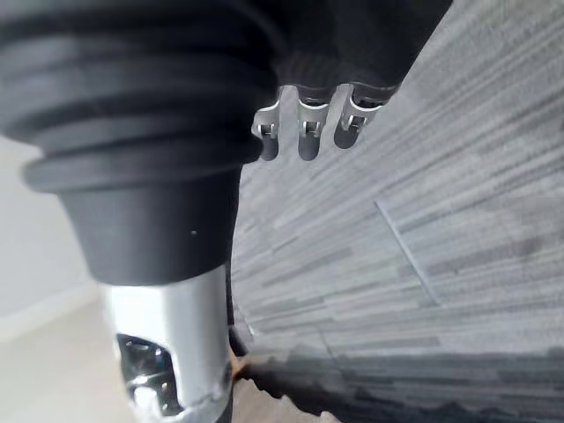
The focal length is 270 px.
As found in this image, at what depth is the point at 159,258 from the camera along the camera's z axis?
0.055 metres

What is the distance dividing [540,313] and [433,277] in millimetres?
193

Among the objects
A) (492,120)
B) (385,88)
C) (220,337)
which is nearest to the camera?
(220,337)

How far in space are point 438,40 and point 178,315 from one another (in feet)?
2.120

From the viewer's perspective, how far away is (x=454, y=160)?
0.531m

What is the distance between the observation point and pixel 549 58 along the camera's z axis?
0.401m

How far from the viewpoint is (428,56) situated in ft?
1.663

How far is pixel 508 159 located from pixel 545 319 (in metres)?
0.321

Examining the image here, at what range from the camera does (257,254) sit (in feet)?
3.533

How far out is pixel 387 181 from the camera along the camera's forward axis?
2.075 ft

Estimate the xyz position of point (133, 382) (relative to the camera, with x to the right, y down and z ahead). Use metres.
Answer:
(-0.032, 0.037, 0.061)

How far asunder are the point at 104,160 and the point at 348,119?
12.8cm

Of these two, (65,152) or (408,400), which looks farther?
(408,400)

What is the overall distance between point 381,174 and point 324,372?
2.584ft

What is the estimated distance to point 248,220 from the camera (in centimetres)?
104.6

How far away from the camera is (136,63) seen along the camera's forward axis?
0.042m

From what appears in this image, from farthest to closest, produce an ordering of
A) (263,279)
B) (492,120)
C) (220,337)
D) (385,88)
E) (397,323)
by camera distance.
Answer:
(263,279), (397,323), (492,120), (385,88), (220,337)

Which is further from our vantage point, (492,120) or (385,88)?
(492,120)

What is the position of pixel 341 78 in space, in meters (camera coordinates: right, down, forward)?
(0.023, -0.049, 0.091)

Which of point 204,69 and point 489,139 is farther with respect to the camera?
point 489,139

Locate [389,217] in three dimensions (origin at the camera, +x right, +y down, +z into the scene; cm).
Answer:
(28.1, -1.1, 65.7)

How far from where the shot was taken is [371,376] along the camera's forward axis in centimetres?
86.5

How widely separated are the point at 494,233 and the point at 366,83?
58.9cm
